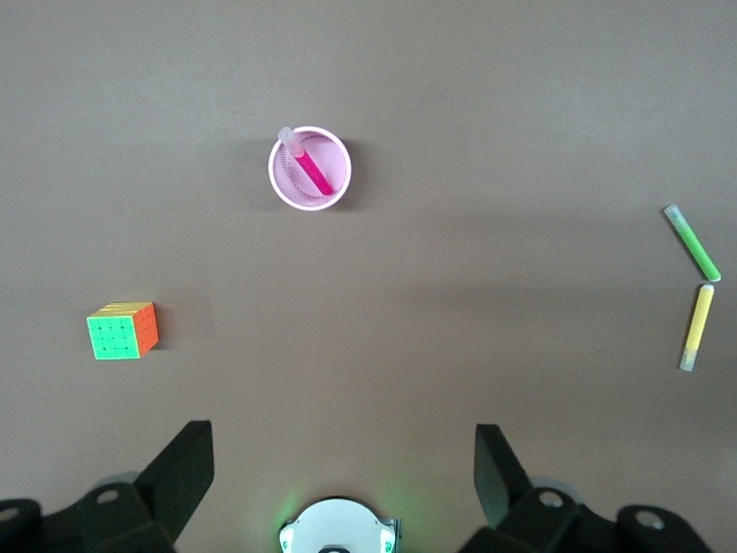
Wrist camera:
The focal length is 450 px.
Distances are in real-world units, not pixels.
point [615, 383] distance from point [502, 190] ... 34.7 cm.
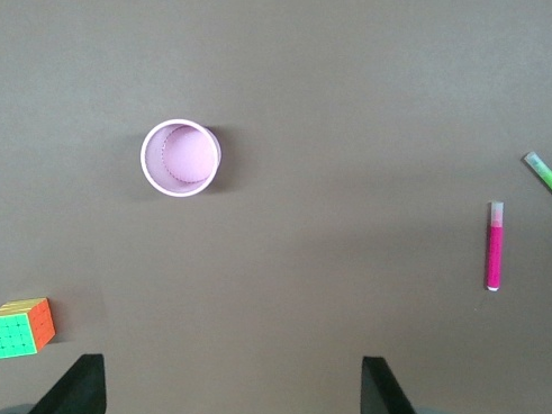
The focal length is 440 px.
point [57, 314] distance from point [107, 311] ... 7.4 cm.
